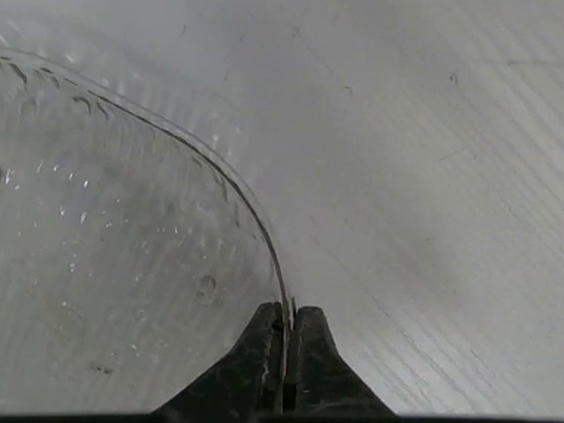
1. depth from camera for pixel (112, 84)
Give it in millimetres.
148mm, roughly.
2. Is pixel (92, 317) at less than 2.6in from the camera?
Nope.
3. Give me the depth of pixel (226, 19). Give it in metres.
About 0.142m from the camera.
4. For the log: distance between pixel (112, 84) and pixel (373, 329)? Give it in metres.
They're about 0.093m apart.
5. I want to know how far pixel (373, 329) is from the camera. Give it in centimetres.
15.7cm or so.
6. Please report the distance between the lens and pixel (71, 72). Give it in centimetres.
Around 14.8cm.
